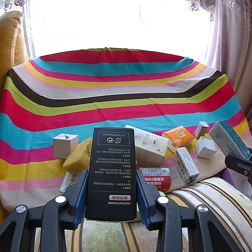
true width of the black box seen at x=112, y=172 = 4 cm.
